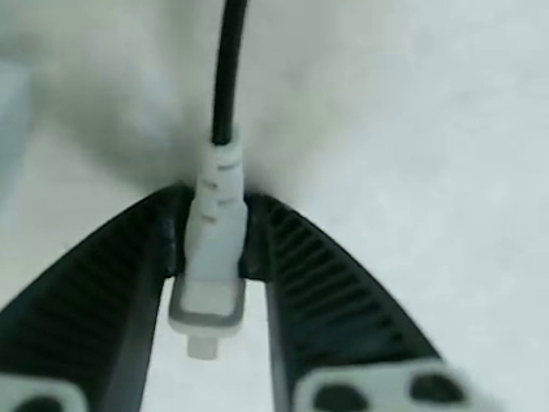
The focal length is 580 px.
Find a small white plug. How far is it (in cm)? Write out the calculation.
Position in the image: (207, 298)
Edges: (185, 241), (241, 251)
Size in the image = √((241 − 185)² + (251 − 241)²) = 57 px
Actual size ≈ 1.1 cm
Depth = focal length × actual size / size in the image = 580 × 1.1 / 57 = 11.2 cm
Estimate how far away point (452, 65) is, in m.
0.097
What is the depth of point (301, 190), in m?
0.114
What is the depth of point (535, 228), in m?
0.115
